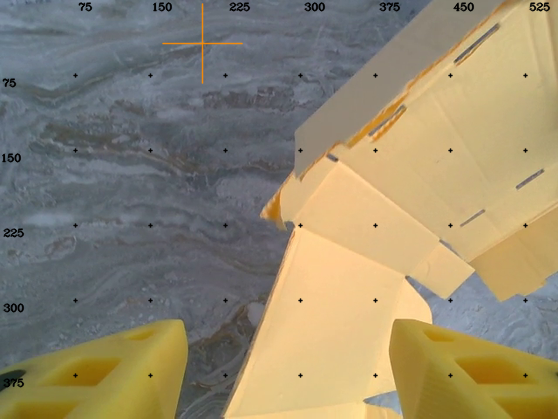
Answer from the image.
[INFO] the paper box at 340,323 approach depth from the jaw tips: 10 centimetres.
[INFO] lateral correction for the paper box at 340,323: Right 3 centimetres.
